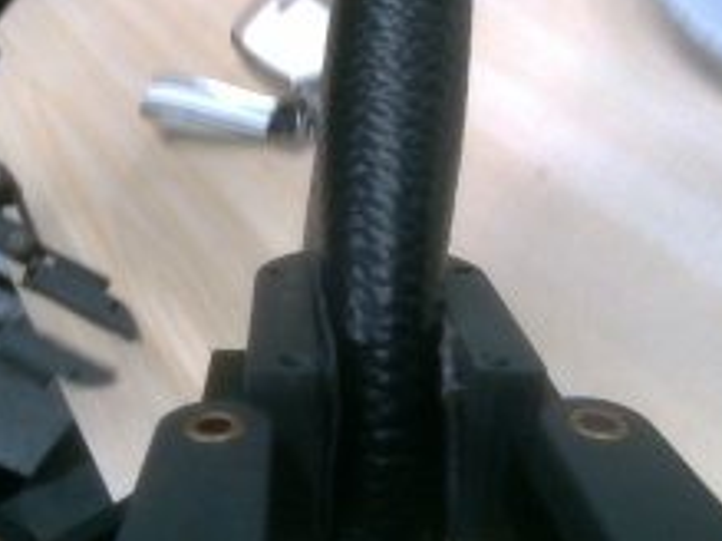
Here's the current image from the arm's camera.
Could you estimate how far the spot at pixel x=351, y=278 is from the camera? Use a full sentence.
Answer: The spot at pixel x=351, y=278 sits 3.4 inches from the camera.
Checking: how far is the spot at pixel x=710, y=275 from my camera right now? Use a full sentence.
Answer: In camera coordinates, the spot at pixel x=710, y=275 has a depth of 7.6 inches.
distance from camera to the spot at pixel x=641, y=90? Use a full sentence.
Answer: The spot at pixel x=641, y=90 sits 8.6 inches from the camera.
What is the depth value of the spot at pixel x=308, y=163? Use a full sentence.
Answer: The spot at pixel x=308, y=163 appears at a camera distance of 10.7 inches.
how far away is the spot at pixel x=621, y=146 from the camera in this shot
Use a full sentence.
Answer: From where the picture was taken, the spot at pixel x=621, y=146 is about 8.5 inches away.
What is the distance between the camera and the spot at pixel x=400, y=18? Use a full sentence.
Answer: The image puts the spot at pixel x=400, y=18 at a depth of 3.5 inches.
Distance of the spot at pixel x=324, y=14 from the lens? Use a full sentence.
Answer: Along the camera's viewing axis, the spot at pixel x=324, y=14 is 11.0 inches out.
Taking depth into account, what's the distance between the spot at pixel x=710, y=275 and the spot at pixel x=400, y=18? Use a full sentence.
Answer: distance from the spot at pixel x=710, y=275 to the spot at pixel x=400, y=18 is roughly 5.4 inches
